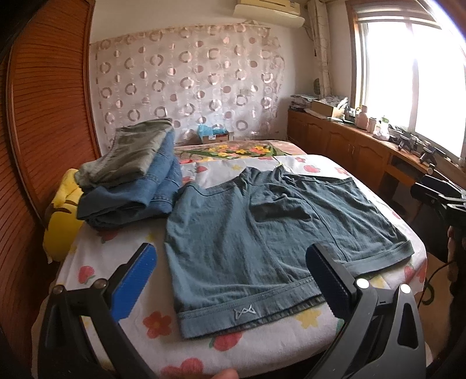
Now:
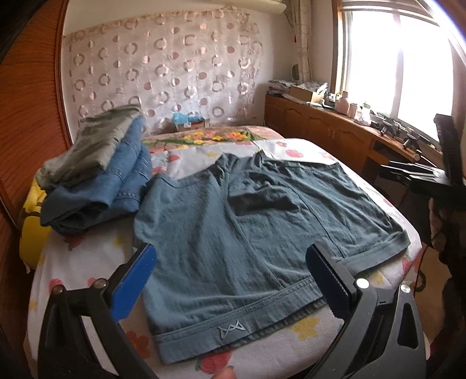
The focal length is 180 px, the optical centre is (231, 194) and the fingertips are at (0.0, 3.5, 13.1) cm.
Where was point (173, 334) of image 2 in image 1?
[195, 312]
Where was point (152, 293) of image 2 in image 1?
[180, 279]
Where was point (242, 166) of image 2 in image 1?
[263, 179]
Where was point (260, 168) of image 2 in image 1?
[279, 181]
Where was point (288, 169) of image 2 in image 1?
[304, 183]
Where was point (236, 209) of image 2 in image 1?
[256, 216]
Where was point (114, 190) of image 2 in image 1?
[151, 193]
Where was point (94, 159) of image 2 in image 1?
[135, 166]
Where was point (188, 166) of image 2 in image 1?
[215, 177]
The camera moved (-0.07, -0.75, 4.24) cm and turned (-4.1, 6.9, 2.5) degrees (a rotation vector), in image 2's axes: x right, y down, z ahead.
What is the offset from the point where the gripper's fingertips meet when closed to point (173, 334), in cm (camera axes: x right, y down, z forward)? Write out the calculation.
In image 1: (195, 312)
Lens distortion: too large to triangulate
Estimated depth ~ 11.1 cm
Right of the camera ~ -5.0 cm
Down from the camera ~ 11.9 cm
From the fingertips = (right, down, depth) - fingertips = (-5.0, 11.9, 11.1) - (0.0, 3.5, 13.1) = (-5.0, 8.4, -2.0) cm
Would closing now pinch that exact spot? no
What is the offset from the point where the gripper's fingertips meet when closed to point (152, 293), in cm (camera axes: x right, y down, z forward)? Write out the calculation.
In image 1: (180, 279)
Lens distortion: too large to triangulate
Estimated depth ~ 14.6 cm
Right of the camera ~ -7.9 cm
Down from the camera ~ 9.9 cm
From the fingertips = (right, down, depth) - fingertips = (-7.9, 9.9, 14.6) - (0.0, 3.5, 13.1) = (-7.9, 6.4, 1.5) cm
Would closing now pinch that exact spot? no
